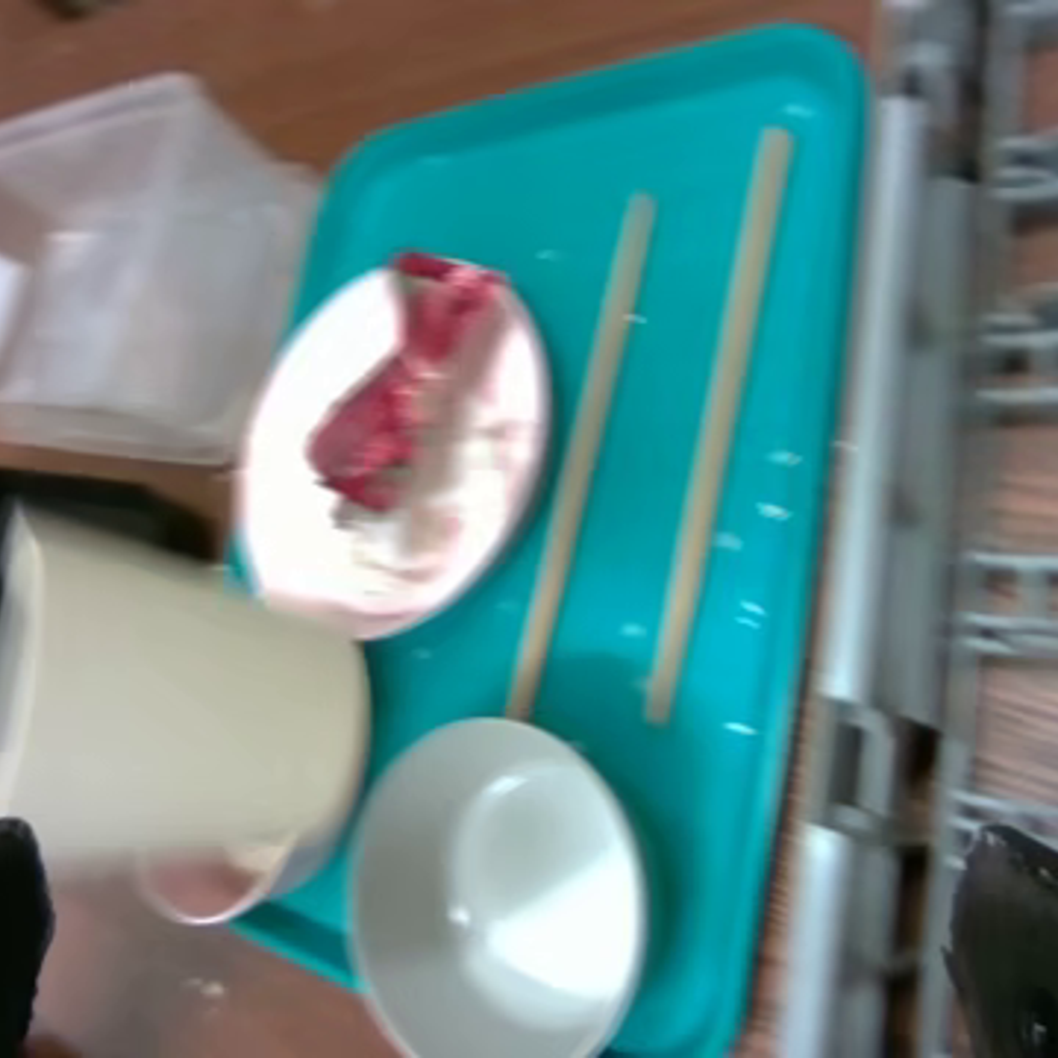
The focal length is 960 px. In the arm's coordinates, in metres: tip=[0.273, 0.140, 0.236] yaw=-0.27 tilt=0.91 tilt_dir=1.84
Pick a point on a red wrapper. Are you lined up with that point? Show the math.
Red wrapper: at (398, 412)
Spot straight below the gripper: (872, 855)
Error right in the picture ≈ -0.177 m
Error up in the picture ≈ 0.167 m
Picture right, in the arm's axes = (cos(yaw), sin(yaw)) = (cos(-0.27), sin(-0.27)) = (0.964, -0.267)
Picture up, in the arm's axes = (-sin(yaw), cos(yaw)) = (0.267, 0.964)
Move = error right * picture right + error up * picture up = -0.177 * (0.964, -0.267) + 0.167 * (0.267, 0.964) = (-0.126, 0.208) m
New position = tip + move = (0.273, 0.140) + (-0.126, 0.208) = (0.147, 0.348) m
Distance to move = sqrt((-0.126)^2 + 0.208^2) = 0.243 m
Lined up (within 0.02 m)? 0.243 >= 0.02, so no
